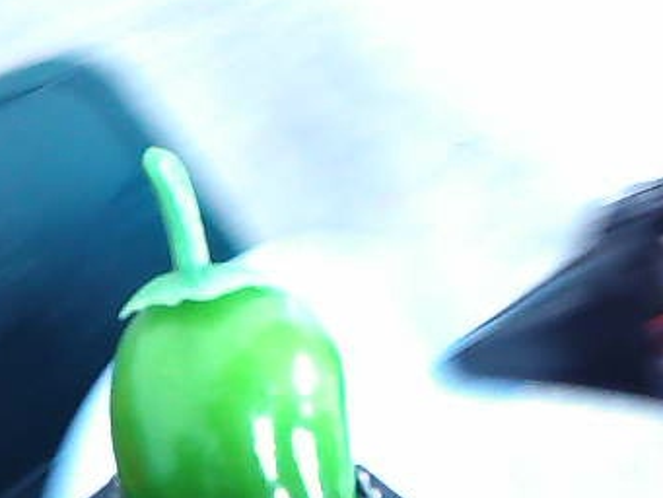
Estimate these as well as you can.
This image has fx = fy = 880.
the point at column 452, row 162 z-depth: 21 inches.
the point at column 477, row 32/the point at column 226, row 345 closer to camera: The point at column 226, row 345.
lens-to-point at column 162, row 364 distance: 4 inches.
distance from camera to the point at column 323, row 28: 21 inches.
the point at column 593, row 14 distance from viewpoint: 28 inches.
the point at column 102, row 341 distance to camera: 14 inches.
